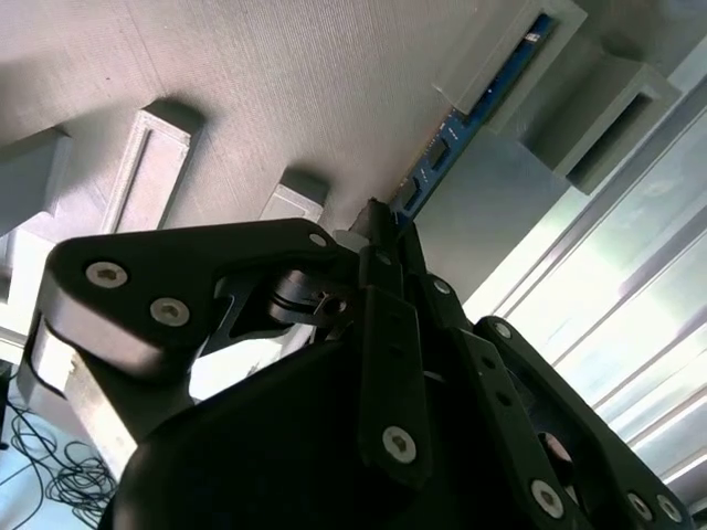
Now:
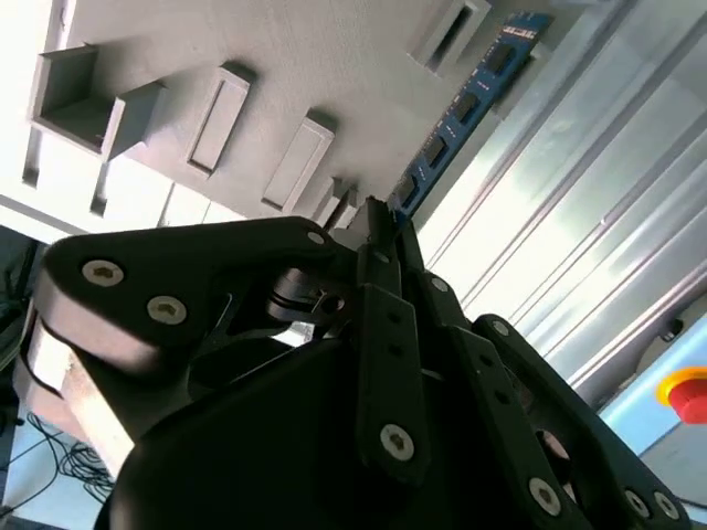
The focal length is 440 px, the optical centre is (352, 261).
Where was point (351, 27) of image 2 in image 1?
[348, 45]
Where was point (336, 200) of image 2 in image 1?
hidden
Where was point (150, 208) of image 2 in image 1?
hidden
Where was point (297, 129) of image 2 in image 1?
[269, 199]
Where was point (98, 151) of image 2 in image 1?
out of view
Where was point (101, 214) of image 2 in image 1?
[6, 299]
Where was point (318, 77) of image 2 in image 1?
[298, 121]
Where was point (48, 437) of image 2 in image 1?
[33, 462]
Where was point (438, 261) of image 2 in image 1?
hidden
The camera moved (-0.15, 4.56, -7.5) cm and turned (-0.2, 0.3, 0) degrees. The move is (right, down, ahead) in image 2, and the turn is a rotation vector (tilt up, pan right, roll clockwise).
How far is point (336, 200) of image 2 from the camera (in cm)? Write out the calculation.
In image 1: hidden, so can't triangulate
Depth by eye ~ 22.9 cm
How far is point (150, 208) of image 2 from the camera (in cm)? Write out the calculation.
In image 1: hidden, so can't triangulate
Depth by eye ~ 26.7 cm
